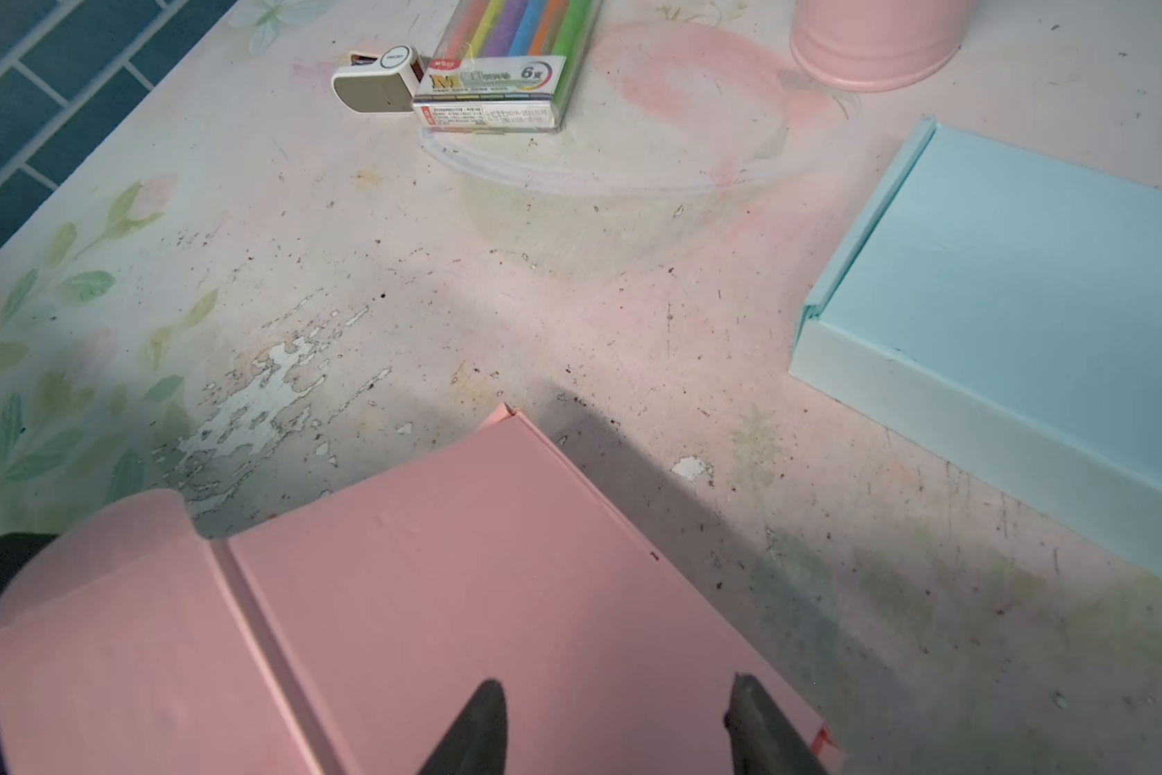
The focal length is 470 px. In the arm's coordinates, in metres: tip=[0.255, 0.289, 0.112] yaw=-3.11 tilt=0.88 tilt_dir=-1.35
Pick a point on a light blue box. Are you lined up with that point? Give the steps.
Light blue box: at (1036, 308)
Going straight down, the gripper lands at: (661, 673)
Offset right in the picture ≈ 0.141 m
Offset up in the picture ≈ 0.111 m
Picture right, in the arm's axes = (cos(yaw), sin(yaw)) = (cos(-3.11), sin(-3.11)) = (-1.000, -0.032)
Picture up, in the arm's axes = (-sin(yaw), cos(yaw)) = (0.032, -1.000)
Move = offset right · picture right + offset up · picture up = 0.141 · (-1.000, -0.032) + 0.111 · (0.032, -1.000) = (-0.137, -0.116) m
Goal = tip + move = (0.255, 0.289) + (-0.137, -0.116) = (0.118, 0.173) m
Distance to move = √((-0.137)² + (-0.116)²) = 0.180 m
Lined up (within 0.02 m)? 0.180 ≥ 0.02, so no
